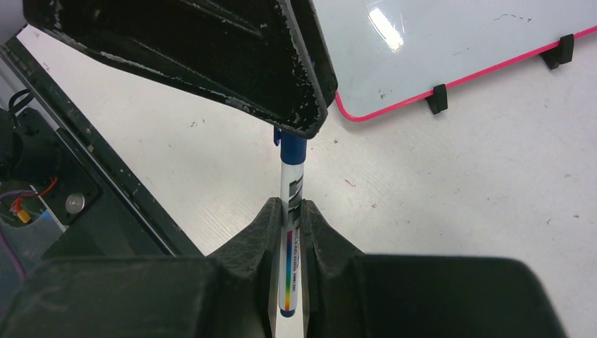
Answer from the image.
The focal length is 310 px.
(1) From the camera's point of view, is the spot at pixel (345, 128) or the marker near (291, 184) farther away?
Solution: the spot at pixel (345, 128)
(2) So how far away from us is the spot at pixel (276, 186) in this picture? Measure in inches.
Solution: 15.5 inches
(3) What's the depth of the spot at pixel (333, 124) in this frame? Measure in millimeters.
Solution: 399 millimeters
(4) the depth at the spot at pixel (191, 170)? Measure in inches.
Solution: 16.4 inches
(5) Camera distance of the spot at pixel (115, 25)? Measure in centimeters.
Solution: 8.6 centimeters
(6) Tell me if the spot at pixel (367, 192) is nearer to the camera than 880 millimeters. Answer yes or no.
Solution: yes
